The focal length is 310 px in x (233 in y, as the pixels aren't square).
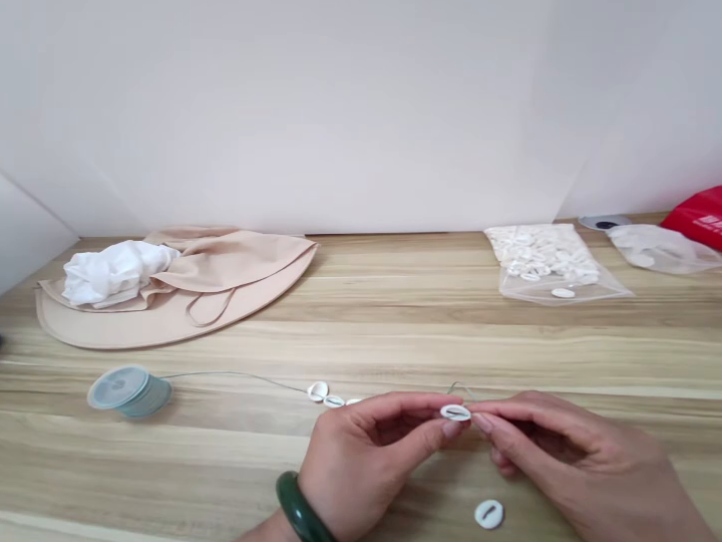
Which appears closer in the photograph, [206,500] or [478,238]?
[206,500]

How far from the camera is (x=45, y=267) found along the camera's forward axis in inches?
19.22

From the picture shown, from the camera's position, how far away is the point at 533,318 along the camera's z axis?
12.83 inches

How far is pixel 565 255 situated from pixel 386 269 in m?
0.204

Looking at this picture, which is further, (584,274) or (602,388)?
(584,274)

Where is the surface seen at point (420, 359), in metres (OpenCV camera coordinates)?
(0.055, 0.109, 0.295)

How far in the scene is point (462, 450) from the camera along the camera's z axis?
0.759 feet

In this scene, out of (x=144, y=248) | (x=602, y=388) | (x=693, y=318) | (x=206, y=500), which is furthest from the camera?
(x=144, y=248)

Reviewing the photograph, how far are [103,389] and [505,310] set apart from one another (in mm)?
390

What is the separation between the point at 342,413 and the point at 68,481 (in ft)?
0.788

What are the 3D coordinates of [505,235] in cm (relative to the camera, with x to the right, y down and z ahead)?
(18.1, -5.9, 41.1)

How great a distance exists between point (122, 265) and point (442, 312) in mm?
400

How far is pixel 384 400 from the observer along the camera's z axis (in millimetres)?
203

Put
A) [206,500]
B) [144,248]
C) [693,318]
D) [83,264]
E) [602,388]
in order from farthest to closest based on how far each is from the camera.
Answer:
[144,248] → [83,264] → [693,318] → [602,388] → [206,500]

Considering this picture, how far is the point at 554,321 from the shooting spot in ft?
1.052

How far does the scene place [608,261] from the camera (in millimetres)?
387

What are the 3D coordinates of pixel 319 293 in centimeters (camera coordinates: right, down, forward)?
(-5.2, 3.6, 38.0)

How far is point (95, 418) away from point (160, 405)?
6.5cm

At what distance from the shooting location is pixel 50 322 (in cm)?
37.8

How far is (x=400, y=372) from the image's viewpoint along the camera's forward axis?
0.284 m

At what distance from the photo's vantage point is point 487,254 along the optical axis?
1.358 ft

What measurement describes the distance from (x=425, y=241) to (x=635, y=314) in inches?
9.59

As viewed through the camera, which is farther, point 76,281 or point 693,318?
point 76,281
